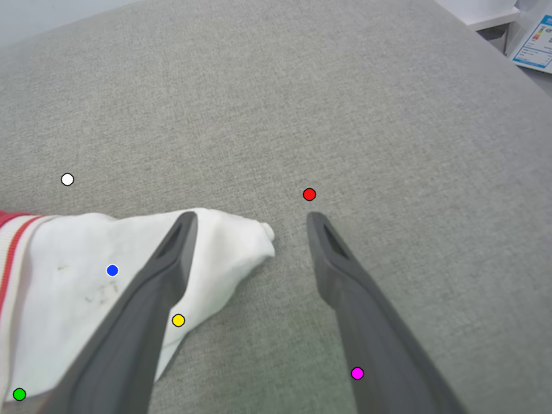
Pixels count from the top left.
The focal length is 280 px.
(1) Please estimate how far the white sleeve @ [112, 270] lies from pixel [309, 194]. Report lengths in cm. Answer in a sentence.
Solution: A string stretched from the white sleeve @ [112, 270] to pixel [309, 194] would measure 10.6 cm.
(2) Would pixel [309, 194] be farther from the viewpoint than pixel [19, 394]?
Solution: Yep
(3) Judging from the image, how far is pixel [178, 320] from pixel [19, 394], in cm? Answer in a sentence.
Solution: Measured point to point, pixel [178, 320] and pixel [19, 394] are 6.8 cm apart.
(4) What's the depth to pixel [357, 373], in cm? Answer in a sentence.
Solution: Seen from the camera, pixel [357, 373] lies at a depth of 6.9 cm.
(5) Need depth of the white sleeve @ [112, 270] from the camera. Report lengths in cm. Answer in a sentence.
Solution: Measured from the camera, the white sleeve @ [112, 270] is 11.8 cm away.
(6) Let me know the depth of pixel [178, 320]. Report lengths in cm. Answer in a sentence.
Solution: Pixel [178, 320] lies at roughly 11.6 cm from the camera.
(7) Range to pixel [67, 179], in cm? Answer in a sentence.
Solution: By my estimate, pixel [67, 179] is 16.3 cm from the camera.
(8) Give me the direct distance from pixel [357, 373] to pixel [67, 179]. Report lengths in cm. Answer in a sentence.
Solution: Pixel [357, 373] and pixel [67, 179] are 18.6 cm apart.
